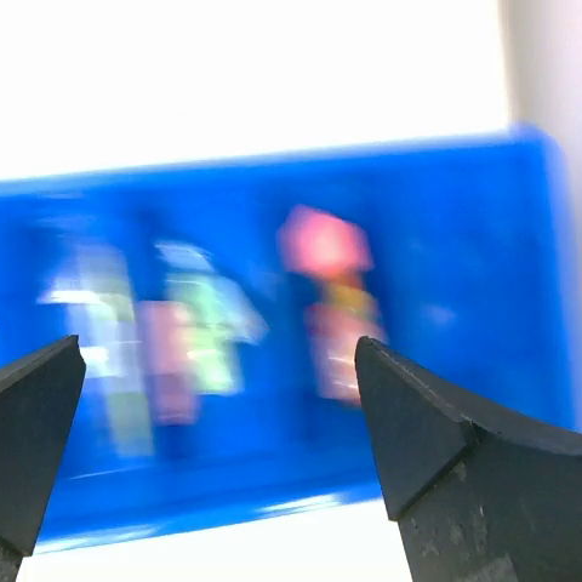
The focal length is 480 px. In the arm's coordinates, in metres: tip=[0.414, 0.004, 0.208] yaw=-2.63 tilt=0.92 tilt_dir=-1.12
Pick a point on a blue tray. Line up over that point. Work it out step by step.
Blue tray: at (461, 217)
Spot straight below the gripper: (208, 327)
Error right in the image ≈ 0.171 m
Error up in the image ≈ 0.075 m
Image right, in the arm's axes = (cos(yaw), sin(yaw)) = (cos(-2.63), sin(-2.63)) = (-0.872, -0.490)
Image up, in the arm's axes = (-sin(yaw), cos(yaw)) = (0.490, -0.872)
Move = error right · image right + error up · image up = 0.171 · (-0.872, -0.490) + 0.075 · (0.490, -0.872) = (-0.112, -0.149) m
New position = tip + move = (0.414, 0.004) + (-0.112, -0.149) = (0.302, -0.145) m
Distance to move = √((-0.112)² + (-0.149)²) = 0.186 m
Lined up before the move (within 0.02 m)? 0.186 ≥ 0.02, so no
